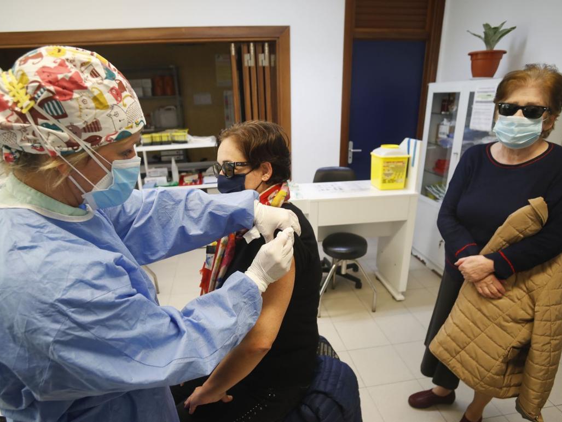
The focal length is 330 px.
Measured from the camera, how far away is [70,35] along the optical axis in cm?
271

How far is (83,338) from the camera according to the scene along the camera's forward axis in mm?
580

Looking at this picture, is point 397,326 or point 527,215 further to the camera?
point 397,326

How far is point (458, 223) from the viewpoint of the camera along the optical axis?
156 cm

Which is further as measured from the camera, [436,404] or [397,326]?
[397,326]

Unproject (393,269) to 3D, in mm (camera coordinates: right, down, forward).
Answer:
(941, 495, 2837)

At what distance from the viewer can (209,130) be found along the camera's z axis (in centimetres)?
485

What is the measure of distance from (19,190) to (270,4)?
294 cm

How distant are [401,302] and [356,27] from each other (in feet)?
8.45

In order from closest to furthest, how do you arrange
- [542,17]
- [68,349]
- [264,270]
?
1. [68,349]
2. [264,270]
3. [542,17]

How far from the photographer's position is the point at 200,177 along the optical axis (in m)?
3.40

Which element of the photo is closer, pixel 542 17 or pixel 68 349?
pixel 68 349

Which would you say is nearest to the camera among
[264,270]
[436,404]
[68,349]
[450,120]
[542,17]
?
[68,349]

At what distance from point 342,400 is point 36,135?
1043mm

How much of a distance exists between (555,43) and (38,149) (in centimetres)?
303

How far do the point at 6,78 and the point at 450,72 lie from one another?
3713mm

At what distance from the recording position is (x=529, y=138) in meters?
1.33

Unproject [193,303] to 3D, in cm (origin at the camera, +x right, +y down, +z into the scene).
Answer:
(-21, 22, 79)

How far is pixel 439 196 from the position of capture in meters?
3.15

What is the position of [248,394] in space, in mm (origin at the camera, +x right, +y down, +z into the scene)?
(-101, 563, 1013)

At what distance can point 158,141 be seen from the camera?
3142mm

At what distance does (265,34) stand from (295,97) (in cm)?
62

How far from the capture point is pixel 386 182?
99.7 inches
